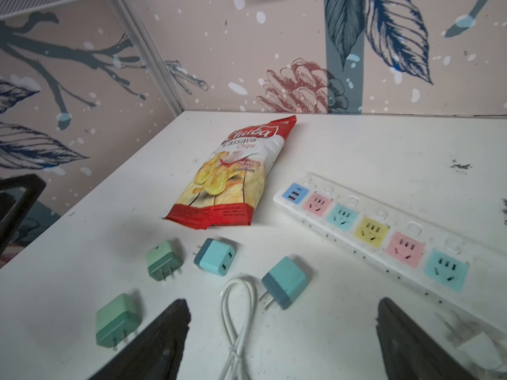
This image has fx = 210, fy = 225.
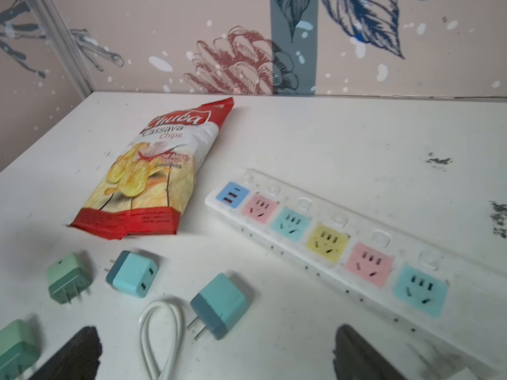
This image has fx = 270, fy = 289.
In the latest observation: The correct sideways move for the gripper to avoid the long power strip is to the left.
